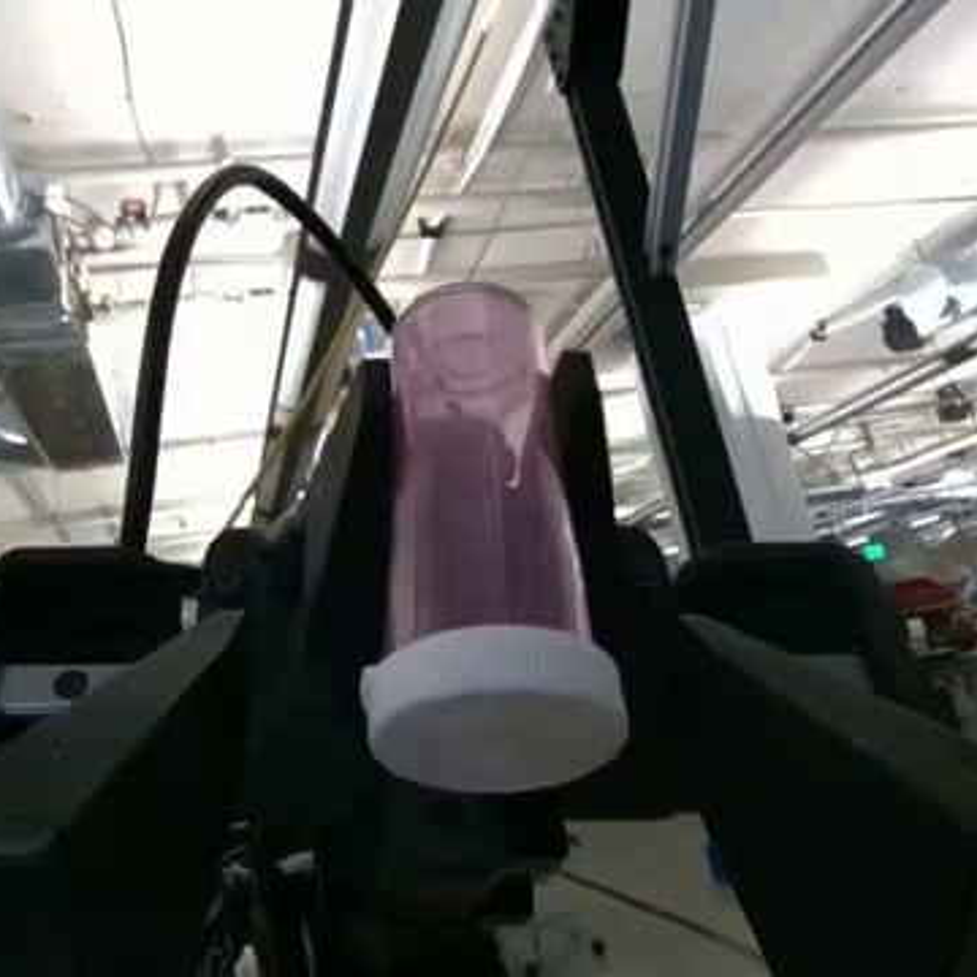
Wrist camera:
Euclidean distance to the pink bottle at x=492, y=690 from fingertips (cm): 3.1
